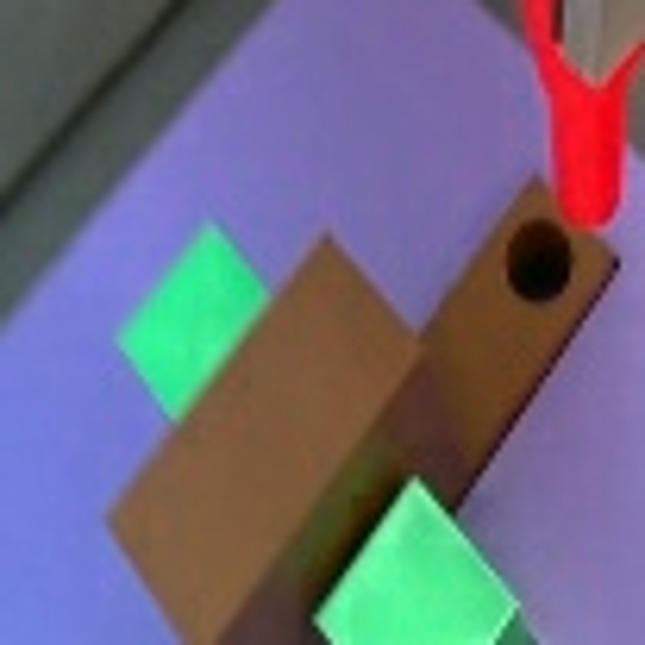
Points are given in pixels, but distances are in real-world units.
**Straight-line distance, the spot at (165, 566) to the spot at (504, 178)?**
Roughly 13.9 centimetres.

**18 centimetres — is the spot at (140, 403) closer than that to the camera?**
no

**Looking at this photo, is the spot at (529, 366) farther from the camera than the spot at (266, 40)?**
no

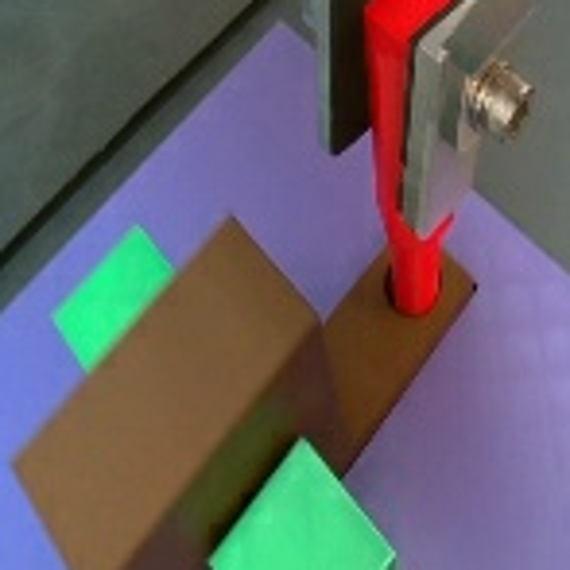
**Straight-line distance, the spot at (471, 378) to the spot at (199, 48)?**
Roughly 22.4 centimetres.

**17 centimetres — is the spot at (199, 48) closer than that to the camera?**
no

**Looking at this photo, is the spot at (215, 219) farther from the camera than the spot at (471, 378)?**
yes

